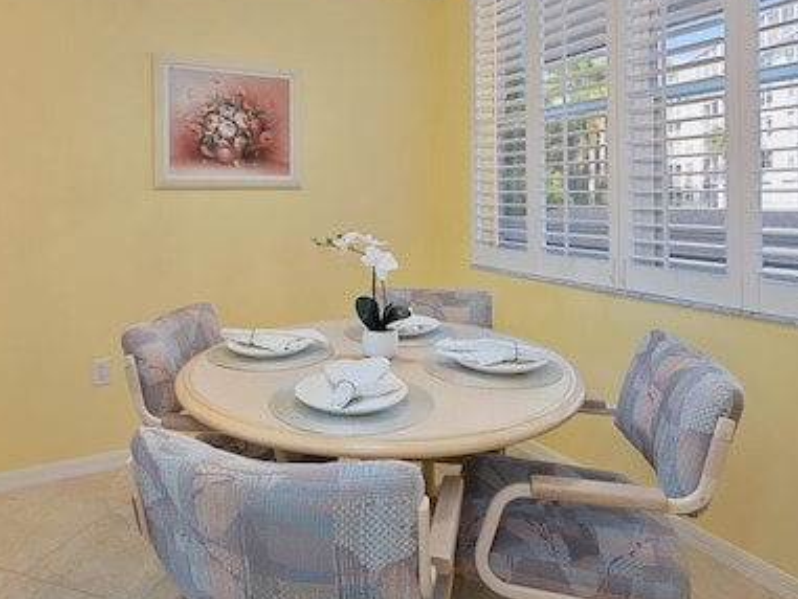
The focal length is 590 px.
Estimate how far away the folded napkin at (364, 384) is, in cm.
146.2
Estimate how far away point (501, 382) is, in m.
1.65
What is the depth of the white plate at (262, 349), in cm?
185.6
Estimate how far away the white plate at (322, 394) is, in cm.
140.3
